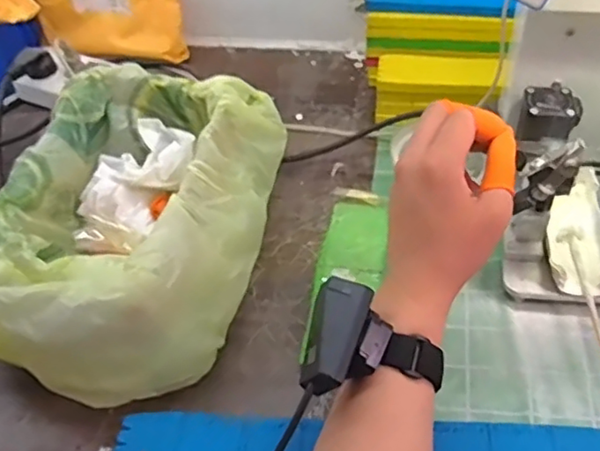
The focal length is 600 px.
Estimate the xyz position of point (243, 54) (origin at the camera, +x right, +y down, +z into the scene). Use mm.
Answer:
(-64, -213, 797)

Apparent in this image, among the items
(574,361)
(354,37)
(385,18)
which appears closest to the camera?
(574,361)

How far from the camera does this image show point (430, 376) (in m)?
0.366

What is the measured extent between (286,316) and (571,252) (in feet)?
0.828

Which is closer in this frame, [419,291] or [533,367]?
[419,291]

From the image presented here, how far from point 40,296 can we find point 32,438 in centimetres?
12.7

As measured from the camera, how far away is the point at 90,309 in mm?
411

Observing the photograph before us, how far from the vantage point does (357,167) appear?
635 mm

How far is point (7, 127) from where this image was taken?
72.2 cm

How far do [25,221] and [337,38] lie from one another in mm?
455

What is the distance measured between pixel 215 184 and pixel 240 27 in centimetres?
36.0

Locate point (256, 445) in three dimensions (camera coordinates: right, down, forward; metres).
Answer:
(-0.028, 0.152, 0.408)

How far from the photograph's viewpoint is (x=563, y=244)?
1.631 ft

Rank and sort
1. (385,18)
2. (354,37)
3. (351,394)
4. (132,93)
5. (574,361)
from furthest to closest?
1. (354,37)
2. (385,18)
3. (132,93)
4. (574,361)
5. (351,394)

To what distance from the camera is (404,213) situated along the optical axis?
39.2cm

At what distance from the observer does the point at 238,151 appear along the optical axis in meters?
0.564

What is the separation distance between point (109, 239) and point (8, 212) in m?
0.081

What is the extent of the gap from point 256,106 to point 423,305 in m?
0.293

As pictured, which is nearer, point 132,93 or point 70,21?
point 132,93

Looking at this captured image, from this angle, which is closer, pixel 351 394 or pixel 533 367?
pixel 351 394

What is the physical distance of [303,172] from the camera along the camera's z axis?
0.635 m

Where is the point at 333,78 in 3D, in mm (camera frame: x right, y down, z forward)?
(47, -175, 747)

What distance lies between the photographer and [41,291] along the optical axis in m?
0.417
